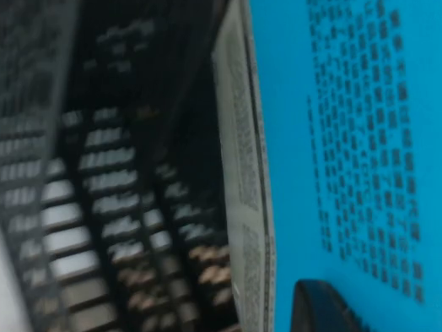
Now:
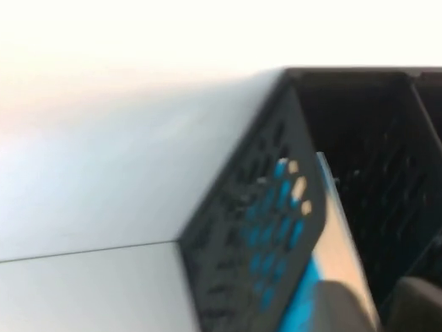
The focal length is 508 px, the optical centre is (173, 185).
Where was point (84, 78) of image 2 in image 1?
out of view
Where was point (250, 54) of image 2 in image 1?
out of view
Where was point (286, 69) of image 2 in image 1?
out of view
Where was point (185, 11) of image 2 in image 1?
out of view
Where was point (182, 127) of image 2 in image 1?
out of view
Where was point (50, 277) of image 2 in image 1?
out of view
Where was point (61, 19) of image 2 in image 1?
out of view
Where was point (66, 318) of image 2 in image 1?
out of view
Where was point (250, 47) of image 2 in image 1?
out of view
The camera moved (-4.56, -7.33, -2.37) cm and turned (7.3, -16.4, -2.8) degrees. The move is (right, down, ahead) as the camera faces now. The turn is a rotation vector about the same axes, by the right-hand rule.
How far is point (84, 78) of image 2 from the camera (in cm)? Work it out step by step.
Match in image 1: out of view, so can't triangulate
Depth ≈ 30.9 cm
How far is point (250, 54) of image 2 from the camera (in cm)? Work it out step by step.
Match in image 1: out of view, so can't triangulate
Depth ≈ 32.4 cm
